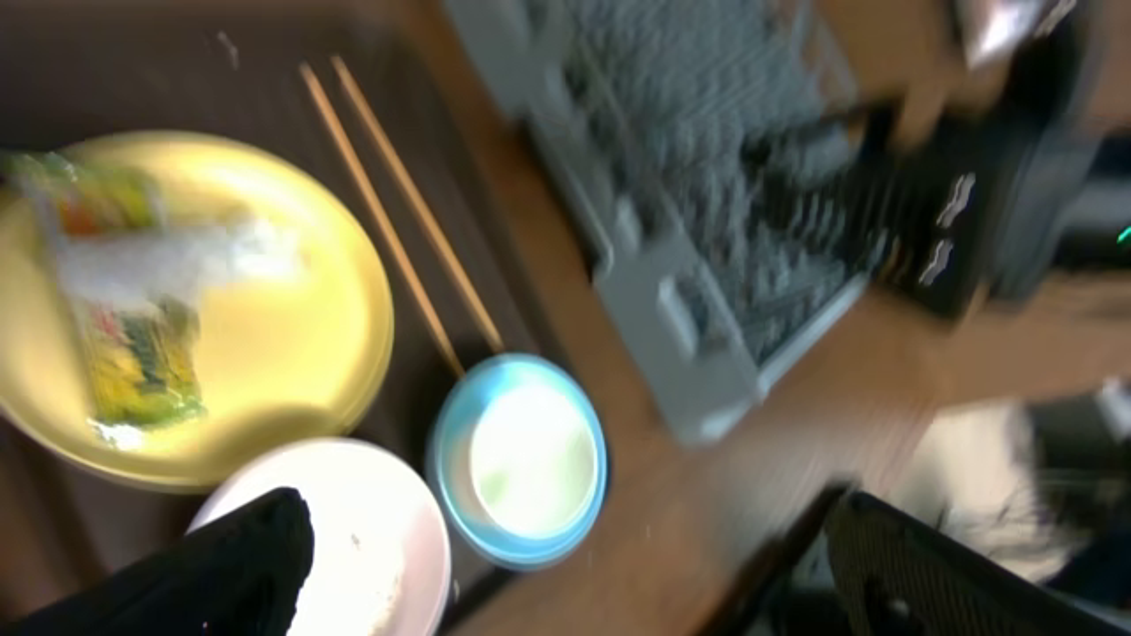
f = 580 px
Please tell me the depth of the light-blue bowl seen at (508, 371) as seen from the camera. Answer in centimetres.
35.9 centimetres

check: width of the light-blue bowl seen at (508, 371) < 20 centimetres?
Yep

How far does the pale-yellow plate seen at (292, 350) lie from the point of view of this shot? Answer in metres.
0.325 metres

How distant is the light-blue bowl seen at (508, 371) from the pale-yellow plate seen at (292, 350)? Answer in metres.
0.125 metres

